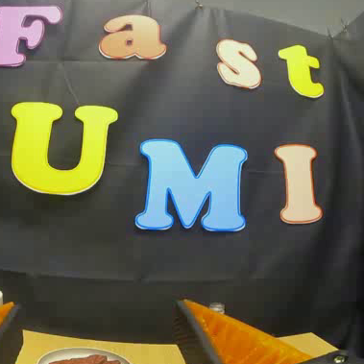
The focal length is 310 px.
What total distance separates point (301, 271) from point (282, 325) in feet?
0.729

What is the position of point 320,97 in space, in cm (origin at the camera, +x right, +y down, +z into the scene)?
(58.6, -38.3, 116.5)

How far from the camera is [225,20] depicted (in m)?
1.147

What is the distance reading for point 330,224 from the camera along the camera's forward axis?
3.415ft

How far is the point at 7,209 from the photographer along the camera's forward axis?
77.3 cm

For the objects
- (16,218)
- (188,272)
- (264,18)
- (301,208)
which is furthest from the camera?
(264,18)

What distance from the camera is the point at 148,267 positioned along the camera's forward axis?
0.860 meters

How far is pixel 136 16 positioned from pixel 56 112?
0.563m

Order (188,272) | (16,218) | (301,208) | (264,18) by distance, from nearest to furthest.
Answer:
(16,218)
(188,272)
(301,208)
(264,18)

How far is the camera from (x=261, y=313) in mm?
926

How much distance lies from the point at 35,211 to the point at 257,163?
0.704 meters

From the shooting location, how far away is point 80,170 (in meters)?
0.854

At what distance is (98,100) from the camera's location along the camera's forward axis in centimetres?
92.1

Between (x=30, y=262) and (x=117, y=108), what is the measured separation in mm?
586

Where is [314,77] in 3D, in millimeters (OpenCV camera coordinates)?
(588, -493, 1191)

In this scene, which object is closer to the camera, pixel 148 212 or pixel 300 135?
pixel 148 212

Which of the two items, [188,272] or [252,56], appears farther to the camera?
[252,56]

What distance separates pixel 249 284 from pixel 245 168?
418 mm

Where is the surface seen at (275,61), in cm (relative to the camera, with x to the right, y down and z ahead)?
(40.1, -54.5, 115.0)

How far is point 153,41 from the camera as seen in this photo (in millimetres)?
1032

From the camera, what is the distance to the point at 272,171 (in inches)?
40.39

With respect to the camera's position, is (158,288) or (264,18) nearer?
(158,288)

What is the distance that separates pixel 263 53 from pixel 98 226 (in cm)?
97.6
